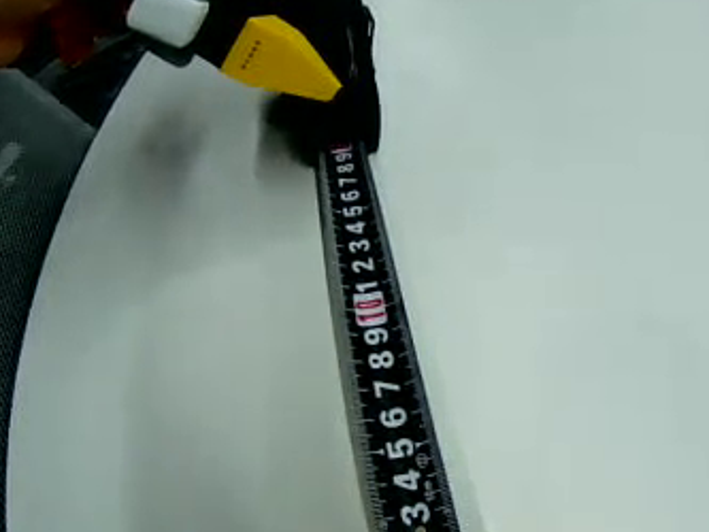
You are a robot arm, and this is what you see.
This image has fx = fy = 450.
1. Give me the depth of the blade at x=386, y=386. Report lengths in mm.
135 mm from the camera.
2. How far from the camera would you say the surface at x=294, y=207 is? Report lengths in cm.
Roughly 21.4 cm.
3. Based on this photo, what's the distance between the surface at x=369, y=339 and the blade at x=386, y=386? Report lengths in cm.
It comes to 1.9 cm.
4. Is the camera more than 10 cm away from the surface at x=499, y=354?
Yep
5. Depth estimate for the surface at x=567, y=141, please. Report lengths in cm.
I'd say 21.3 cm.
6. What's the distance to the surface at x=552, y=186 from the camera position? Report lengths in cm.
19.4 cm, roughly.
